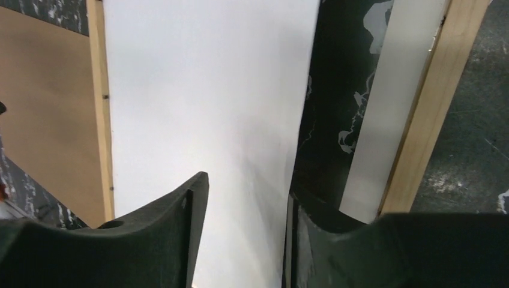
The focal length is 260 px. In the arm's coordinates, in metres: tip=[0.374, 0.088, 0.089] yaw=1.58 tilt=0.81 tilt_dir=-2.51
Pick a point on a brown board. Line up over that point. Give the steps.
Brown board: pixel (48, 121)
Going straight down, the gripper lands at: (285, 153)
Offset right in the image ≈ -0.421 m
Offset up in the image ≈ -0.006 m (measured parallel to the ground, though from here the point appears above the landing spot)
Image right, in the arm's axes = (cos(yaw), sin(yaw)) = (cos(1.58), sin(1.58)) = (-0.009, 1.000)
Image up, in the arm's axes = (-sin(yaw), cos(yaw)) = (-1.000, -0.009)
Move = offset right × image right + offset up × image up = -0.421 × (-0.009, 1.000) + (-0.006) × (-1.000, -0.009) = (0.010, -0.421) m
New position = tip + move = (0.374, 0.088) + (0.010, -0.421) = (0.384, -0.333) m
Length of the move = √(0.010² + (-0.421)²) = 0.421 m
Lined up before moving (within 0.02 m)? 0.421 ≥ 0.02, so no
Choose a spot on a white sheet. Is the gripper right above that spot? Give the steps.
White sheet: pixel (209, 56)
Going straight down, the gripper lands at: (285, 153)
Offset right in the image ≈ -0.070 m
Offset up in the image ≈ 0.074 m
Image right, in the arm's axes = (cos(yaw), sin(yaw)) = (cos(1.58), sin(1.58)) = (-0.009, 1.000)
Image up, in the arm's axes = (-sin(yaw), cos(yaw)) = (-1.000, -0.009)
Move = offset right × image right + offset up × image up = -0.070 × (-0.009, 1.000) + 0.074 × (-1.000, -0.009) = (-0.073, -0.071) m
New position = tip + move = (0.374, 0.088) + (-0.073, -0.071) = (0.301, 0.017) m
Length of the move = √((-0.073)² + (-0.071)²) = 0.102 m
Lined up (within 0.02 m)? 0.102 ≥ 0.02, so no
